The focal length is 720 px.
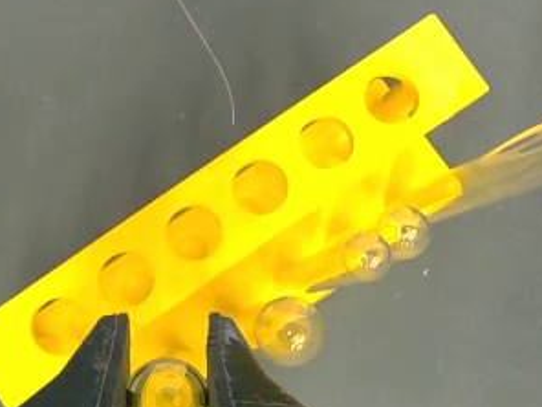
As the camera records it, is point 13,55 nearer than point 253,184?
No

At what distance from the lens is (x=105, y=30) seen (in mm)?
381

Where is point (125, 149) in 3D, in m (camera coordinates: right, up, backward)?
(-0.077, 0.028, -0.371)

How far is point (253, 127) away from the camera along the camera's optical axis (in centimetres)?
38.1

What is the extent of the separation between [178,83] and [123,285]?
14.6 centimetres

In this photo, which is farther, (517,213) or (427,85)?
(517,213)

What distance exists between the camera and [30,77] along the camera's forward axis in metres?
0.371

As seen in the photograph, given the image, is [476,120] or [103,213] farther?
[476,120]

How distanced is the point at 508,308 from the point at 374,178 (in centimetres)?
13.5

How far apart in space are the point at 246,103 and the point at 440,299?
14.2cm

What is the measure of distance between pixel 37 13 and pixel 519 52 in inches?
10.14

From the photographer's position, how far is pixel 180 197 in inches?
10.97

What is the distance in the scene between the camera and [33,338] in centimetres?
26.2

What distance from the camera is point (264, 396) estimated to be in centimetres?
9.8

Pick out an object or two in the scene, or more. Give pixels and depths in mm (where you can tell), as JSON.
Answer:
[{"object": "glass tube", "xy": [167, 400]}, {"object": "yellow rack", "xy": [193, 233], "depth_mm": 276}]

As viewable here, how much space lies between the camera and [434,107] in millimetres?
295

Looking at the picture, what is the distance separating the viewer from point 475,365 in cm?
37.4

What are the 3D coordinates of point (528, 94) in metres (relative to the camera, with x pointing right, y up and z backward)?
(0.133, 0.057, -0.401)
